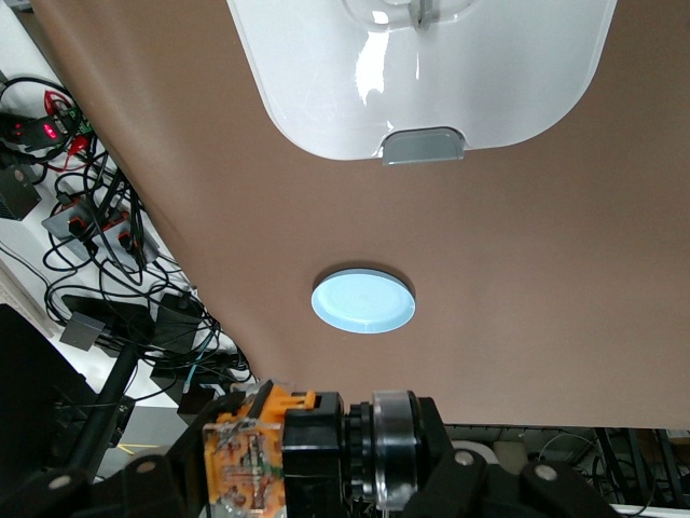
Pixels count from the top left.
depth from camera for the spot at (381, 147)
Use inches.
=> 13.5
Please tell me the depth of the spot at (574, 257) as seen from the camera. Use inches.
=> 25.0
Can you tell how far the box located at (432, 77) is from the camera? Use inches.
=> 11.6
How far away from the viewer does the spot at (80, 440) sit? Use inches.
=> 32.8
